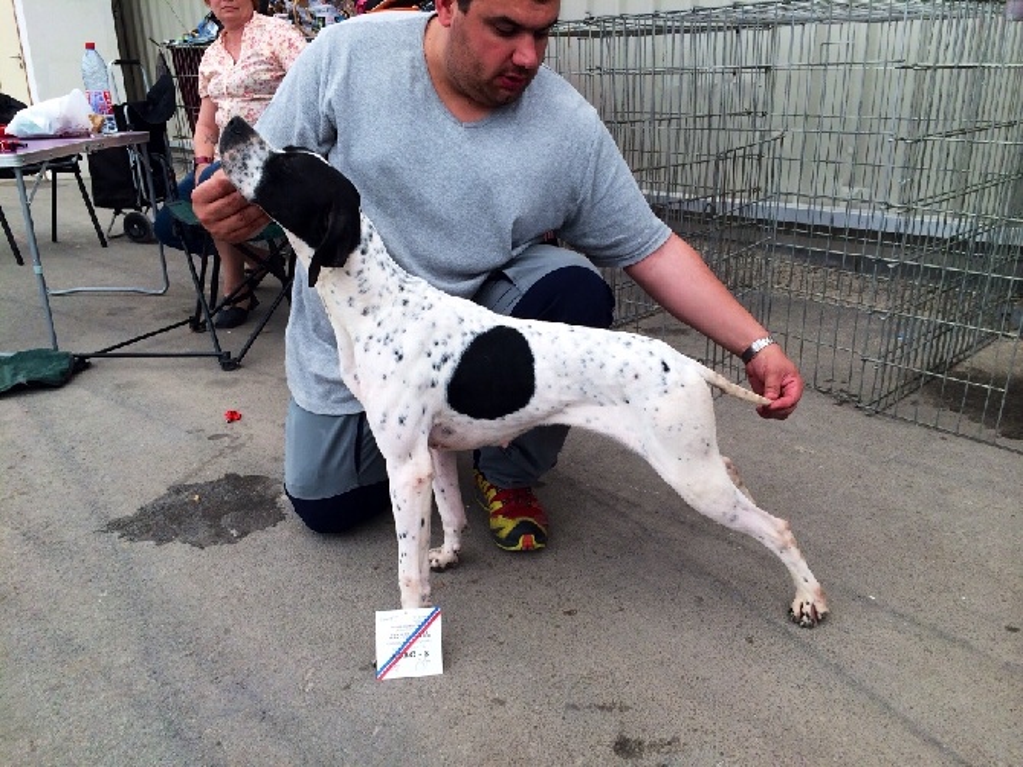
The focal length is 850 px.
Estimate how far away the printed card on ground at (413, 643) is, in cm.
197.9
